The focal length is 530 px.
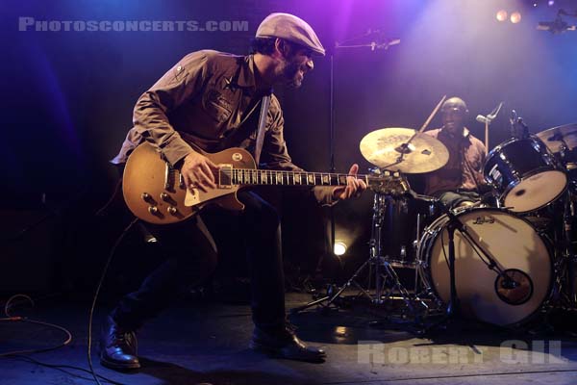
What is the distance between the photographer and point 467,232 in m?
4.41

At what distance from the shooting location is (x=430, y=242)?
4.58m

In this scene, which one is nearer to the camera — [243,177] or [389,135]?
[243,177]

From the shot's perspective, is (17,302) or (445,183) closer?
(17,302)

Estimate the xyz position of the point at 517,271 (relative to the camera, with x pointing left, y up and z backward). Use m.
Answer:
(-1.89, -0.65, -4.41)

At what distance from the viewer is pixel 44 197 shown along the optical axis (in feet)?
18.5

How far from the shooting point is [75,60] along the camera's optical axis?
20.8ft

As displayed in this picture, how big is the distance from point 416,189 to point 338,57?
1997mm

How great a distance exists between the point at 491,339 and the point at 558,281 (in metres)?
1.24

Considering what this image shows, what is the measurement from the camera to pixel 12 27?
20.6 feet

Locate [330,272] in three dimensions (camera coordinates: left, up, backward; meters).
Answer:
(-0.52, -1.00, -6.66)

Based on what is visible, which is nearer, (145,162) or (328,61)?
(145,162)

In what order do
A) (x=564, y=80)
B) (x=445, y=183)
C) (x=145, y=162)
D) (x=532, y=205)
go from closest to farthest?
(x=145, y=162) → (x=532, y=205) → (x=445, y=183) → (x=564, y=80)

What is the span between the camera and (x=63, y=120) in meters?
6.23

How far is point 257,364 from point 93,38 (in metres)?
4.82

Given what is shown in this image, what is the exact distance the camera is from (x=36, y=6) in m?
6.34

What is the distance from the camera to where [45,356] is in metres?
3.20

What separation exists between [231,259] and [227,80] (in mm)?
3368

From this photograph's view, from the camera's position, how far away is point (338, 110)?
6.98m

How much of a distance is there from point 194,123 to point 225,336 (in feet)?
5.31

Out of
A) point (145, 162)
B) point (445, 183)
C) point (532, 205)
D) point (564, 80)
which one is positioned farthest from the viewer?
point (564, 80)

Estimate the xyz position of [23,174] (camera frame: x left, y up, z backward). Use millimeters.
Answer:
(3045, 204, -6145)

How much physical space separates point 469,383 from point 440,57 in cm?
544
